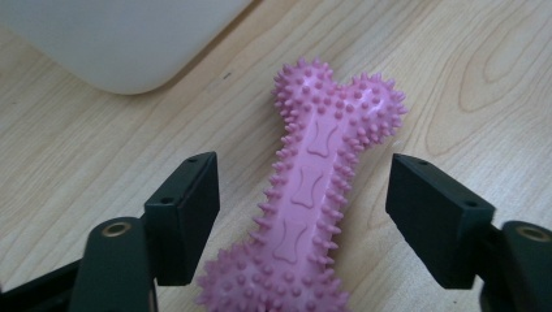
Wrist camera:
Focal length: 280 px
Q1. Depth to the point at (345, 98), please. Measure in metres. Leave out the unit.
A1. 0.118

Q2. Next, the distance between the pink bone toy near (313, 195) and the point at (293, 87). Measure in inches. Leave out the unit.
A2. 1.9

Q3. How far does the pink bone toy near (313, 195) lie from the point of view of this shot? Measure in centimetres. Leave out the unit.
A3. 10.6

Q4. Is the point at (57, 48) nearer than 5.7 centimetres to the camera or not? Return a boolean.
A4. False

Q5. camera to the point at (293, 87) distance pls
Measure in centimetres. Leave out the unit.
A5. 12.2

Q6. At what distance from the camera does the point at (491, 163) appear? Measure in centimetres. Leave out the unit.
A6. 13.1

